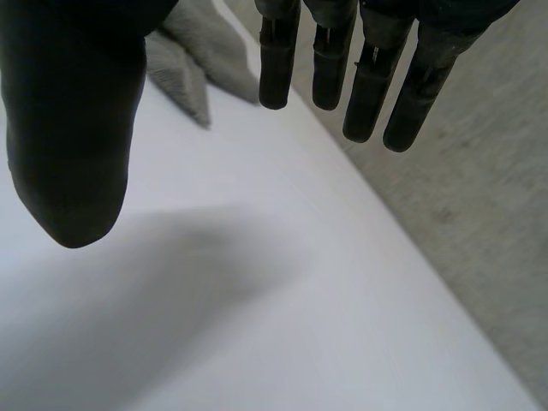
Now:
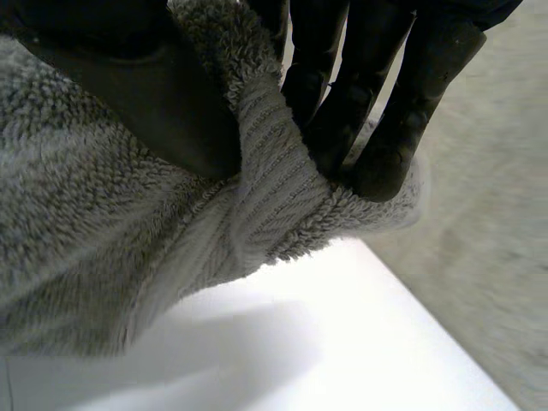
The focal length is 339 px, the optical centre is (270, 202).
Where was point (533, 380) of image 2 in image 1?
[436, 232]
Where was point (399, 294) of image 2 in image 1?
[344, 165]
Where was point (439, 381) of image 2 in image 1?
[364, 223]
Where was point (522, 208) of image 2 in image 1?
[457, 92]
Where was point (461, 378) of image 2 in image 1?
[382, 227]
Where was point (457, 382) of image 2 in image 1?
[379, 228]
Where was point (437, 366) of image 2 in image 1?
[365, 215]
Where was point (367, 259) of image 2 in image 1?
[321, 134]
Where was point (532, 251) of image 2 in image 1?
[456, 129]
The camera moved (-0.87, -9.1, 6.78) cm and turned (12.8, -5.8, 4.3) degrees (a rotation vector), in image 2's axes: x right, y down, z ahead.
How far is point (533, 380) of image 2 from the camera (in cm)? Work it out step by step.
Same point in image 1: (436, 232)
Lens distortion: small
Corrected for the turn = (436, 232) rotated by (-12.8, 5.8, -4.3) degrees = (495, 300)
Disparity in y = 300 - 380 = -80 px
Pixels from centre = 300 - 202 = 98 px
Depth = (focal length * move down - pixels from centre * move ahead) / disparity = (339 * (-9.1) - 98 * 6.78) / (-80) = (-3084.9 - 664.44) / (-80) = -3749.34 / (-80) = 46.9 cm
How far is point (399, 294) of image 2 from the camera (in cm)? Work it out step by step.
Same point in image 1: (344, 165)
Lens distortion: small
Corrected for the turn = (344, 165) rotated by (-12.8, 5.8, -4.3) degrees = (381, 234)
Disparity in y = 234 - 294 = -60 px
Pixels from centre = 234 - 202 = 32 px
Depth = (focal length * move down - pixels from centre * move ahead) / disparity = (339 * (-9.1) - 32 * 6.78) / (-60) = (-3084.9 - 216.96) / (-60) = -3301.86 / (-60) = 55.0 cm
